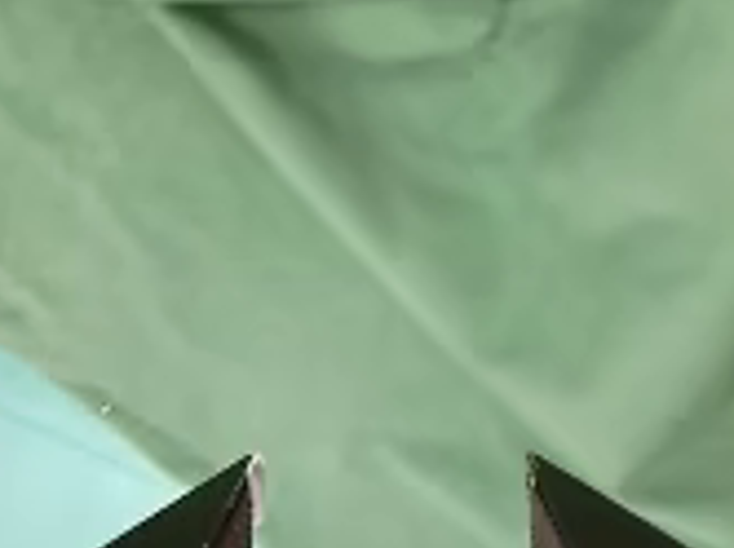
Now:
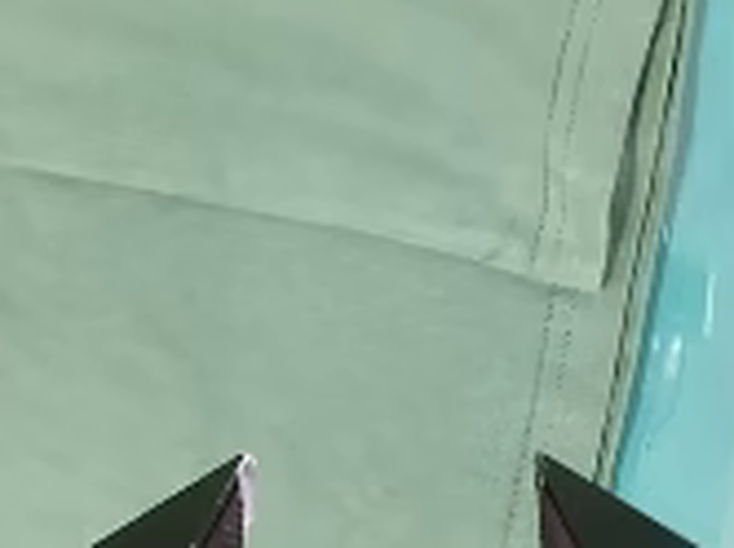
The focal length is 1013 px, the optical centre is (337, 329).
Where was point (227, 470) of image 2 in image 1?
on the gripper
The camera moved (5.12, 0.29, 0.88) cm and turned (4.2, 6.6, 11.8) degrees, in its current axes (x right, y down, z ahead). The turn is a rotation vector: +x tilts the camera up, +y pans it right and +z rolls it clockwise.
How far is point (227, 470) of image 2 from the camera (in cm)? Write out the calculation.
Same point in image 1: it moves with the camera, so can't triangulate
Depth ~ 16.0 cm
